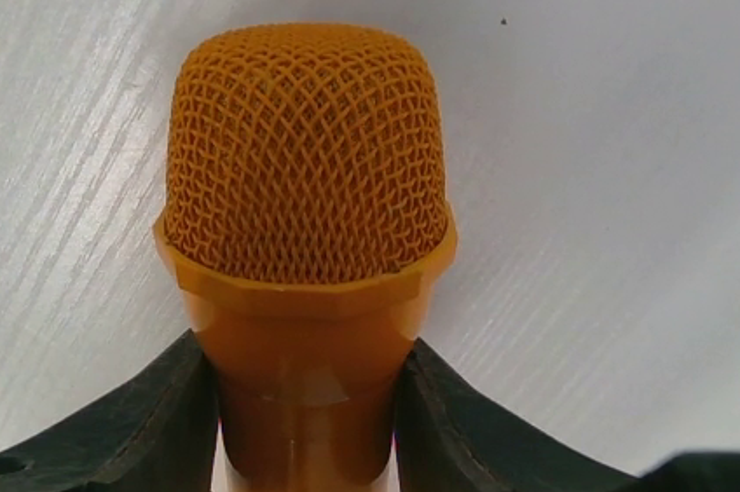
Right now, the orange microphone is 5.8 cm from the gripper tips.
